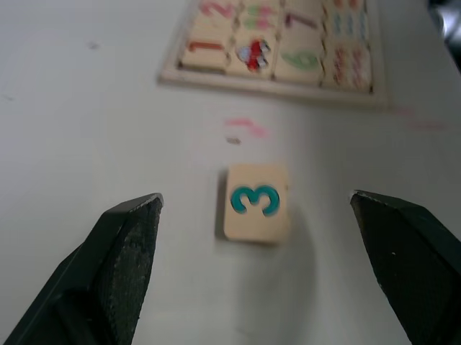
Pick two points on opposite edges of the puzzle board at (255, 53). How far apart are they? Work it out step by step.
Physical span ≈ 13.1 cm
Edge pixels: (171, 53), (381, 53)
Span in the image = 381 - 171 = 210 px
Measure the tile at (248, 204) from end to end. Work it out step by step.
Physical span ≈ 2.7 cm
Edge pixels: (225, 204), (287, 204)
Span in the image = 287 - 225 = 62 px
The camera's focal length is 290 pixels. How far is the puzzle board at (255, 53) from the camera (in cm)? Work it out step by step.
Depth = focal length × physical span / span in the image = 290 × 13.1 / 210 = 18.1 cm
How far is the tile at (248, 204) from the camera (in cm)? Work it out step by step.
Depth = focal length × physical span / span in the image = 290 × 2.7 / 62 = 12.6 cm
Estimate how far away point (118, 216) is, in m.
0.07
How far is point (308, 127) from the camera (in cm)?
15.0
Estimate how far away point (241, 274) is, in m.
0.11
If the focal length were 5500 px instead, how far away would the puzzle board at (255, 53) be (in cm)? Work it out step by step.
Depth = focal length × physical span / span in the image = 5500 × 13.1 / 210 = 343.1 cm
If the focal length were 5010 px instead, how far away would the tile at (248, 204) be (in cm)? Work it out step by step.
Depth = focal length × physical span / span in the image = 5010 × 2.7 / 62 = 218.2 cm
